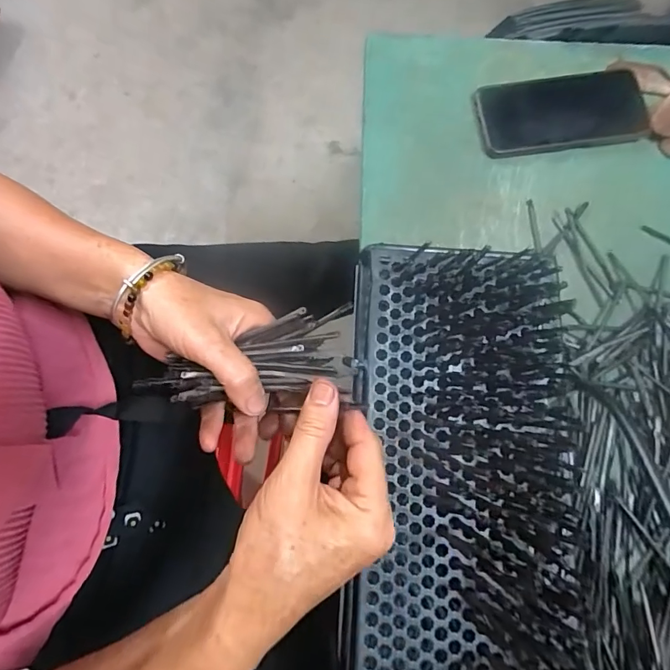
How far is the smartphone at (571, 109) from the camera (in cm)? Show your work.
Edges: (478, 124), (646, 103)
Real size parallel to the image plane ≈ 16.9 cm
Size in pixels = √((646 − 478)² + (124 − 103)²) = 169 px
Focal length ≈ 430 px
Distance = focal length × real size / size in pixels = 430 × 16.9 / 169 = 43.0 cm
